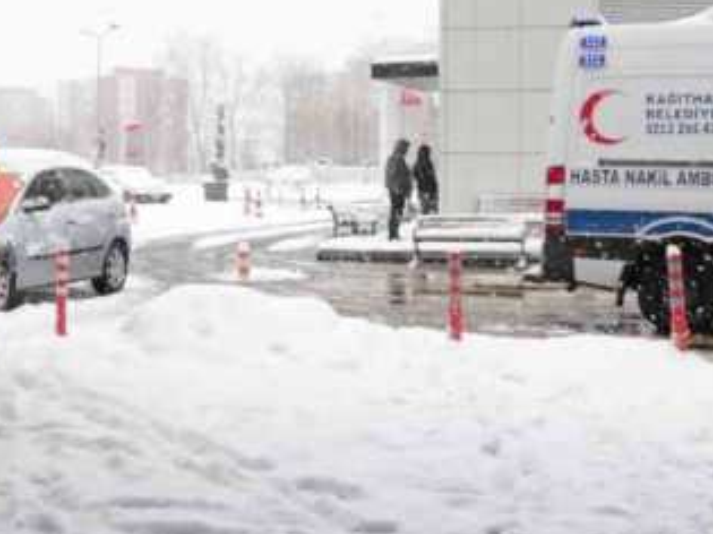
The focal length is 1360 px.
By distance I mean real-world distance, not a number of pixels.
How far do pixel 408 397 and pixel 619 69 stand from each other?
4.52 metres

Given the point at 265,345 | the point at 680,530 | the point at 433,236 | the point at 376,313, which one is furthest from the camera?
the point at 433,236

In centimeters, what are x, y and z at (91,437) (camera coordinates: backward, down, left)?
(-697, 88, 136)

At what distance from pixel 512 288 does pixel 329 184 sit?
203ft

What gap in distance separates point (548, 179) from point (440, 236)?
8424 mm

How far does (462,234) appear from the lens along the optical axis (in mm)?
20148

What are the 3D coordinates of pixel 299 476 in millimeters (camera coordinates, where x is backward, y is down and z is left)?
(-6226, 949, 260)

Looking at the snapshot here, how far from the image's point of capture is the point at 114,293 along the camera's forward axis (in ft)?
50.4

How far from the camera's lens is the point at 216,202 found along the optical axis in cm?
5192

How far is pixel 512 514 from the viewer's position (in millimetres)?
5734

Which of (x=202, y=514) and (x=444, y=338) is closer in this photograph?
(x=202, y=514)

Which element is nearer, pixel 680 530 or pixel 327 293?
pixel 680 530

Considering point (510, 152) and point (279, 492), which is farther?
point (510, 152)

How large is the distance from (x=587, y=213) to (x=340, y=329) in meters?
2.76

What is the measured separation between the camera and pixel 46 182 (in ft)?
46.2

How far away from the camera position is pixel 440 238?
20.2 meters

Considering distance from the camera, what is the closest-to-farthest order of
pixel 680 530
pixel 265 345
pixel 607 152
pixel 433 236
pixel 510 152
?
pixel 680 530 < pixel 265 345 < pixel 607 152 < pixel 433 236 < pixel 510 152

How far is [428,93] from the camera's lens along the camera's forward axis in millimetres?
45106

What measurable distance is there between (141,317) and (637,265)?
4.32 meters

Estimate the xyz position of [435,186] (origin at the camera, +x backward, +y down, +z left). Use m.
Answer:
(-24.10, -1.42, -1.38)

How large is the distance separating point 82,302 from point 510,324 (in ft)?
14.6

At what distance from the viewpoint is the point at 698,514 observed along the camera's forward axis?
5821 mm

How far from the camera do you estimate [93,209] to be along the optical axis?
48.4 ft
